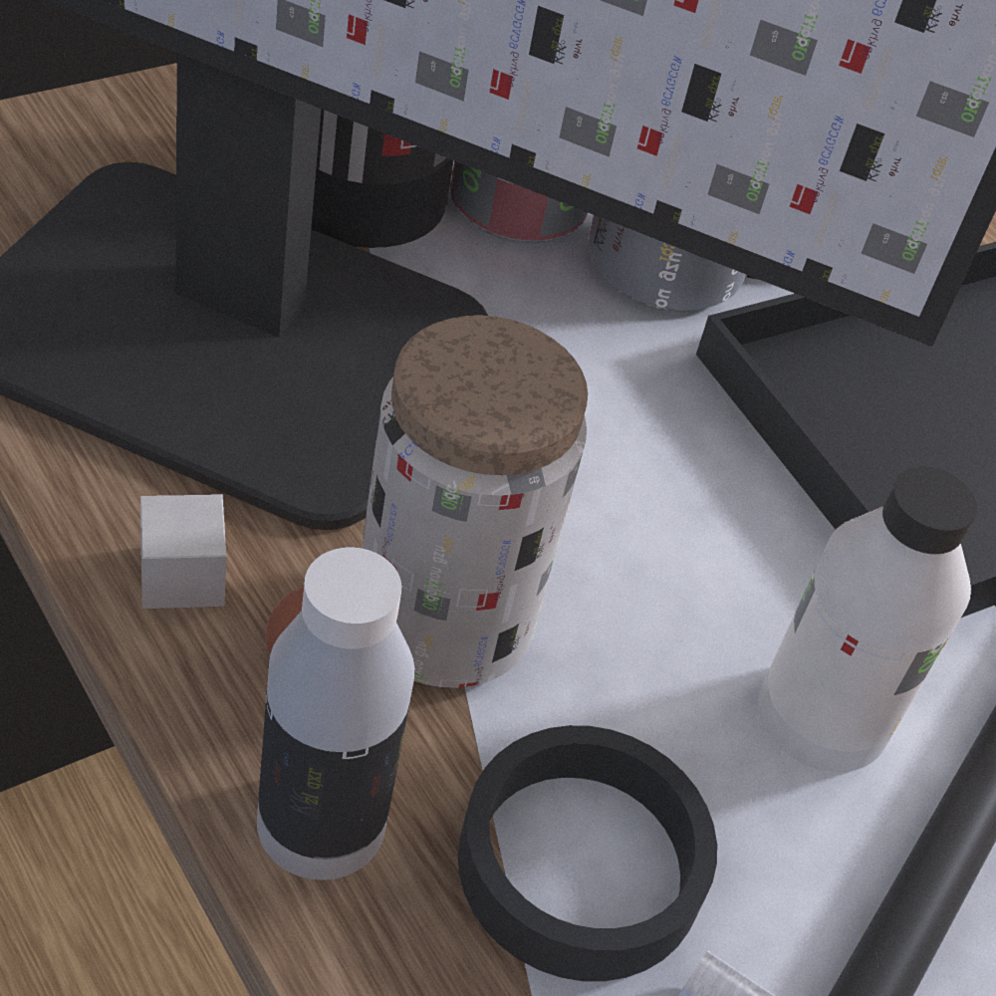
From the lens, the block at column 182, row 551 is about 648 mm away.
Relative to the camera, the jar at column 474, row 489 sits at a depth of 571 mm.
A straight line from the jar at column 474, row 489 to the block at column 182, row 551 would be 141 mm long.
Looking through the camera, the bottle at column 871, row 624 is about 598 mm away.
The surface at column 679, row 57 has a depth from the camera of 578 mm.
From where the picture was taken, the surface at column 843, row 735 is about 645 mm away.
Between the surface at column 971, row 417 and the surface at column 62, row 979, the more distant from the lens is the surface at column 62, row 979.
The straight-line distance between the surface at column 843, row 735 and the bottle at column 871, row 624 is 66 mm.
